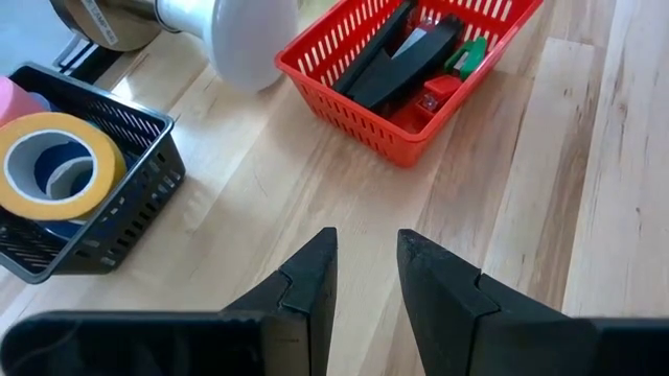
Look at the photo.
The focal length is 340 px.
How far does the red basket at [315, 59] sit to either side of the jaws (inches)?
1.1 to the left

Camera distance of the red basket at [315, 59] (inches)? Just the number.
10.0

quick check: the black basket at [38, 256] left or right of the tool tip
left

